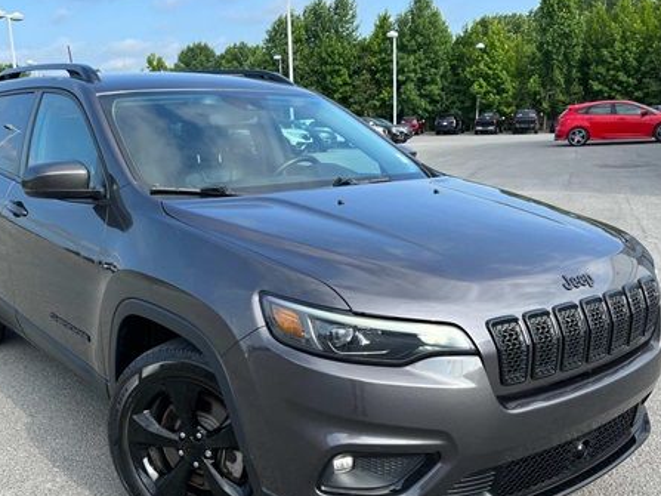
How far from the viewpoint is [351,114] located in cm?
457

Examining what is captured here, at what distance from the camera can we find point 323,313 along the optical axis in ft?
7.26

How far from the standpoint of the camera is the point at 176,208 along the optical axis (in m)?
2.84

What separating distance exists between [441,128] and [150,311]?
59.1 meters

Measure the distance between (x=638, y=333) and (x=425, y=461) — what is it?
1032 mm

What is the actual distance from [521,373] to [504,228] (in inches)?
28.8

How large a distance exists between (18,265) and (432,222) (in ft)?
7.62

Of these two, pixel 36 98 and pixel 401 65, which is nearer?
pixel 36 98

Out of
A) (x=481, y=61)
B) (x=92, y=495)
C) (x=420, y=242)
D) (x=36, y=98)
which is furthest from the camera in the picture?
(x=481, y=61)

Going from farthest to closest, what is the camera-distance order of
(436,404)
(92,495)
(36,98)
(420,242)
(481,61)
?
(481,61), (36,98), (92,495), (420,242), (436,404)

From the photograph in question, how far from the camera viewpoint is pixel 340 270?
7.64 feet

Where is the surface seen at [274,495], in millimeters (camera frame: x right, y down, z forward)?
(-179, 787, 2308)

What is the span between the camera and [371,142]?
423 centimetres

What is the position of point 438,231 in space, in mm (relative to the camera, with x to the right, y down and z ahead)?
(393, -58, 2738)

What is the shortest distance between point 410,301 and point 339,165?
1649mm

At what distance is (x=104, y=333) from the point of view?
3.03 m

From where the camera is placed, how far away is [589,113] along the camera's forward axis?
93.8 feet

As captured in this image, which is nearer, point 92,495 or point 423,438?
point 423,438

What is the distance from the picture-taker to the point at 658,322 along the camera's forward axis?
2.94 m

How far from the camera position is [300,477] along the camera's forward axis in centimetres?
223

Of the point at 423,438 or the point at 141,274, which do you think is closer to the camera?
the point at 423,438

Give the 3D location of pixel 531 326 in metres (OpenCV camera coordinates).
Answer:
(0.62, 0.24, 2.33)

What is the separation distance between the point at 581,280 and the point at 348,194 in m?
1.09
